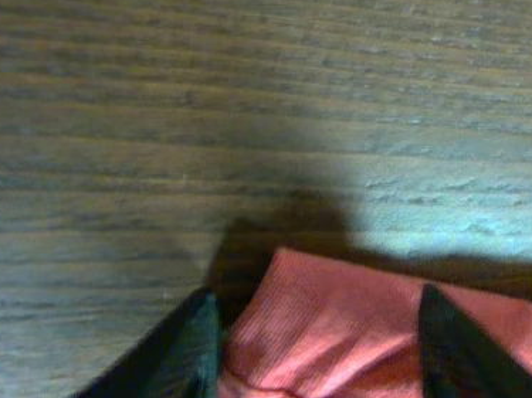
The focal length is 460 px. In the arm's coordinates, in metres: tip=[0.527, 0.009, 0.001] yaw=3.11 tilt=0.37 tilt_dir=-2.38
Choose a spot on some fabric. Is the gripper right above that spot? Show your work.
Fabric: pixel (324, 332)
Where the gripper would land: (314, 306)
Error right in the picture: about 0.002 m
Error up in the picture: about -0.006 m
Picture right, in the arm's axes = (cos(yaw), sin(yaw)) = (cos(3.11), sin(3.11)) = (-1.000, 0.032)
Picture up, in the arm's axes = (-sin(yaw), cos(yaw)) = (-0.032, -1.000)
Move = error right * picture right + error up * picture up = 0.002 * (-1.000, 0.032) + (-0.006) * (-0.032, -1.000) = (-0.002, 0.006) m
Target = tip + move = (0.527, 0.009) + (-0.002, 0.006) = (0.525, 0.015) m
Distance to move = sqrt((-0.002)^2 + 0.006^2) = 0.006 m
Lined up (within 0.02 m)? 0.006 < 0.02, so yes
